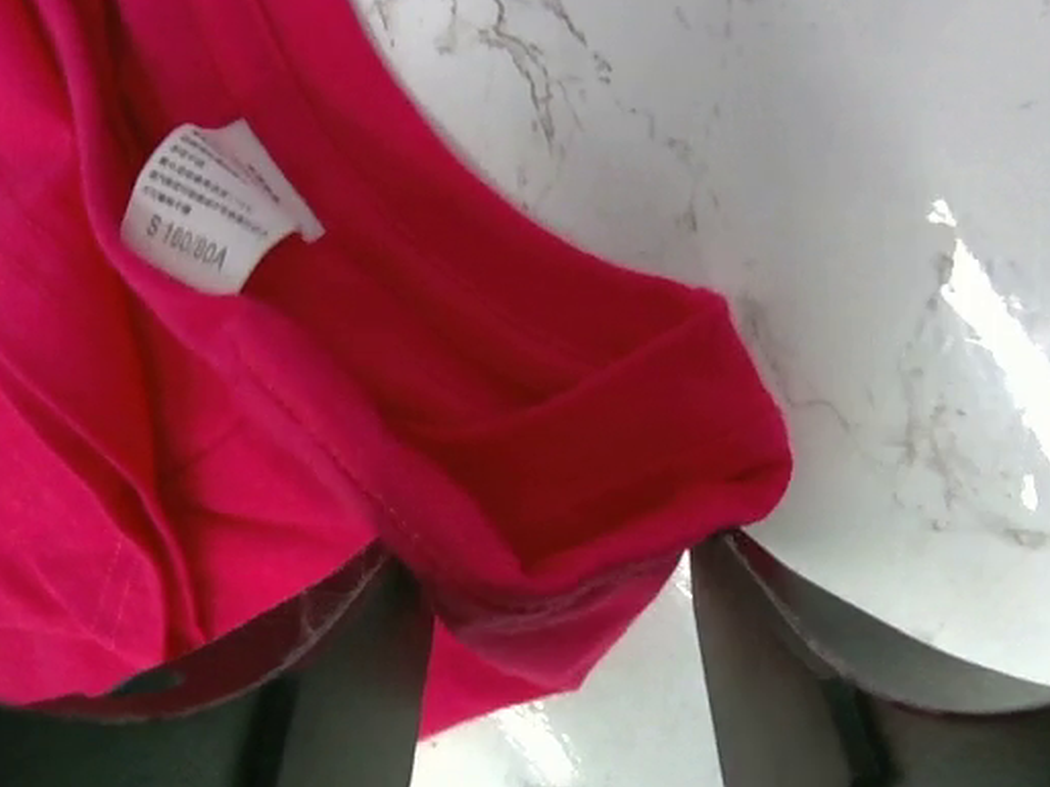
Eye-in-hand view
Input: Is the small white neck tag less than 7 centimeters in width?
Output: Yes.
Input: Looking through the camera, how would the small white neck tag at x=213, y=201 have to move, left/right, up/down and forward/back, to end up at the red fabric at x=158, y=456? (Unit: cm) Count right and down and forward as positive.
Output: (-2.5, +4.6, +3.0)
